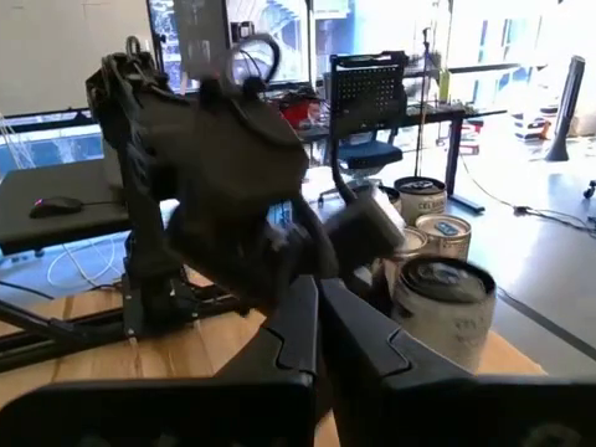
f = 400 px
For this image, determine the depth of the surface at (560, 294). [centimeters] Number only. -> 215
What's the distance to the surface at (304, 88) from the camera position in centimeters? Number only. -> 298
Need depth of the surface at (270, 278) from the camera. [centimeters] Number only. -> 25
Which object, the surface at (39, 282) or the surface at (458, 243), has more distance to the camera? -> surface at (39, 282)
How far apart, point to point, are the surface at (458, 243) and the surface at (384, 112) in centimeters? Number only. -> 226
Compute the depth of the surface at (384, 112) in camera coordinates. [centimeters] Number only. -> 249
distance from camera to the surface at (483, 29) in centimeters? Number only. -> 396
